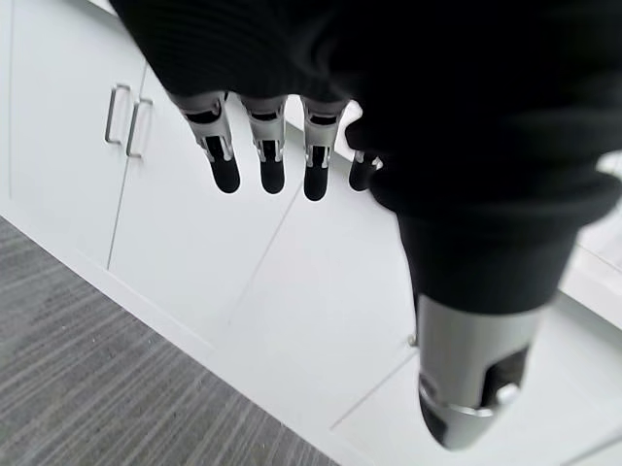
In this image, the depth of point column 364, row 240 is roughly 23.6 inches.
Taking depth into account, point column 88, row 384 and point column 357, row 420 are 25.9 inches apart.
In the real scene, point column 217, row 161 and point column 454, row 382 are separated by 5.8 inches, point to point.
Point column 357, row 420 is at a depth of 30.7 inches.
Point column 217, row 161 has a depth from the camera of 6.4 inches.
